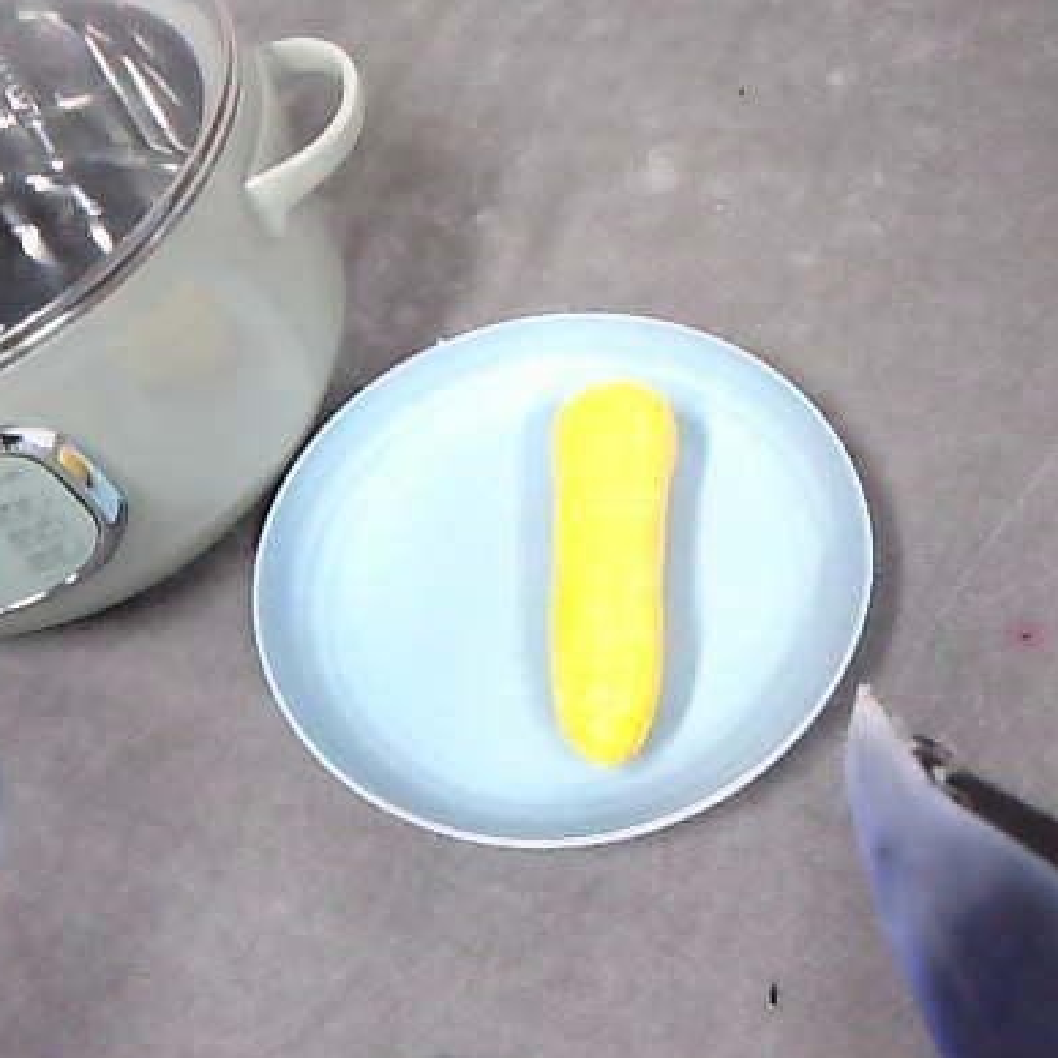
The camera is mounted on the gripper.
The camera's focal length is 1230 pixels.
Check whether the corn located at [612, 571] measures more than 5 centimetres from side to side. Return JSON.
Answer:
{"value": false}
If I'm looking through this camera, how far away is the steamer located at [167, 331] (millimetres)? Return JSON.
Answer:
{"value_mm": 371}
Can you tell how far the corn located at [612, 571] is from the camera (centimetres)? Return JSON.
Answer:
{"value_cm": 37.5}
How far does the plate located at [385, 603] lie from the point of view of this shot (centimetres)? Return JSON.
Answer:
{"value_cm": 42.3}
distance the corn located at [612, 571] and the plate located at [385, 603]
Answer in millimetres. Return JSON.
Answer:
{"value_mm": 87}
